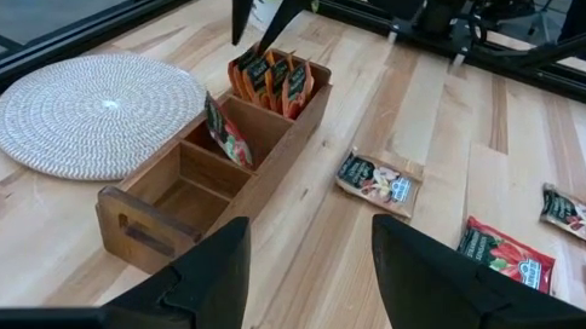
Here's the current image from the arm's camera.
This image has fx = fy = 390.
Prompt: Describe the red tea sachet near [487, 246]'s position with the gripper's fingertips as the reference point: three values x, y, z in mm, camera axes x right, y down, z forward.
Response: (169, 49, 225)

